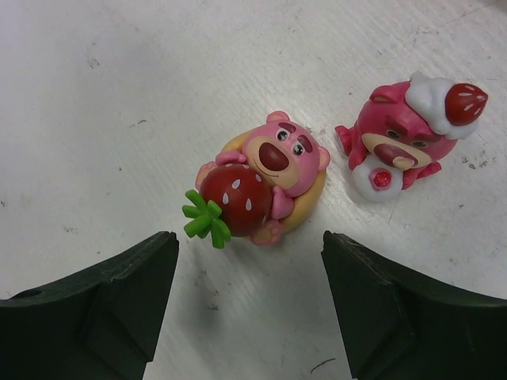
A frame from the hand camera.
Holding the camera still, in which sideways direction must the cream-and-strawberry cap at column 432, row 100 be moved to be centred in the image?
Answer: left
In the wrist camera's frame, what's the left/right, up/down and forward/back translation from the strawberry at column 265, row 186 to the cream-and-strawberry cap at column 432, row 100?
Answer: 0.053 m to the right, 0.027 m up, 0.022 m back
